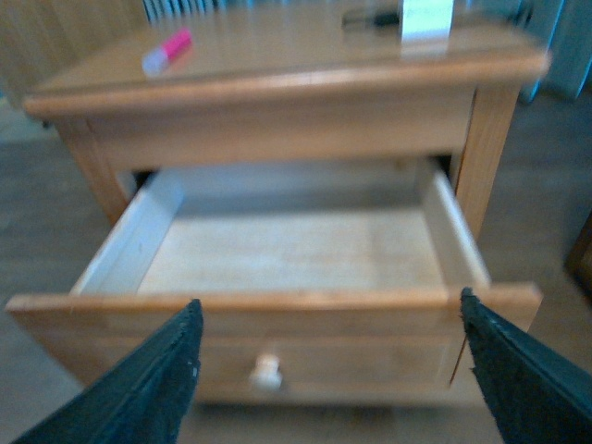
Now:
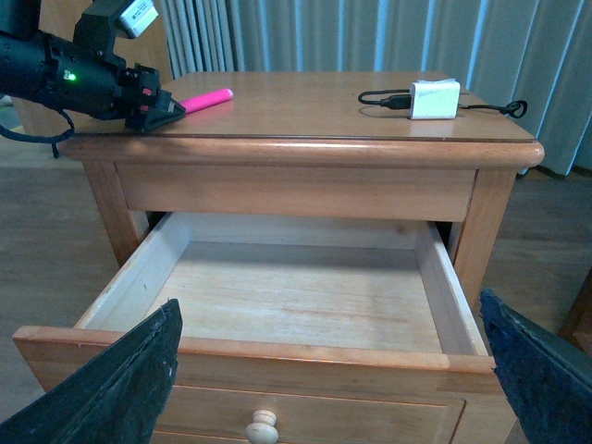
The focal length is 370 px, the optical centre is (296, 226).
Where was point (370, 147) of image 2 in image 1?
[356, 75]
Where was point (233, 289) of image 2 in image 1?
[231, 242]
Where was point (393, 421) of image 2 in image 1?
[396, 357]
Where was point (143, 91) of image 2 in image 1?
moved
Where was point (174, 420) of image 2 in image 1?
hidden
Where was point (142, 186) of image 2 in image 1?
[121, 144]
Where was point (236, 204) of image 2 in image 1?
[221, 154]
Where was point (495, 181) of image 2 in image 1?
[496, 101]
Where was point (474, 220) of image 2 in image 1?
[475, 145]
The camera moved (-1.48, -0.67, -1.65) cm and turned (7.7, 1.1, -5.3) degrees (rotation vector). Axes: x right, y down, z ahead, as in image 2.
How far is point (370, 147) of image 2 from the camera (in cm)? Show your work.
Match in image 1: (356, 75)
Lens distortion: small
Corrected for the turn = (356, 75) rotated by (-7.7, -1.1, 5.3) degrees = (357, 136)
Parallax in x = 357 - 370 = -13 px
Pixels from centre = 357 - 296 = 61 px
Depth = (focal length · move right - pixels from centre · move ahead) / parallax = (370 · (-1.48) - 61 · (-1.65)) / (-13) = (-547.6 - (-100.65)) / (-13) = -446.95 / (-13) = 34.4 cm
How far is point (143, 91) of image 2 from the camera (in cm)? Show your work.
Match in image 1: it moved, so can't triangulate
Depth by eye ≈ 33.5 cm
